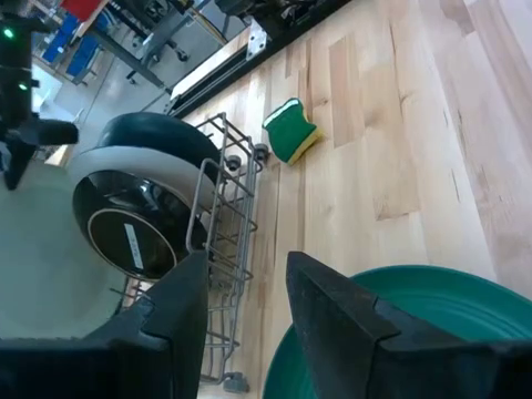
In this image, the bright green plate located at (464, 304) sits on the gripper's right.
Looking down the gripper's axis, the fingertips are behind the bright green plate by 13.8cm.
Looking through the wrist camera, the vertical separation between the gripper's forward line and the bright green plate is 11.3cm down.
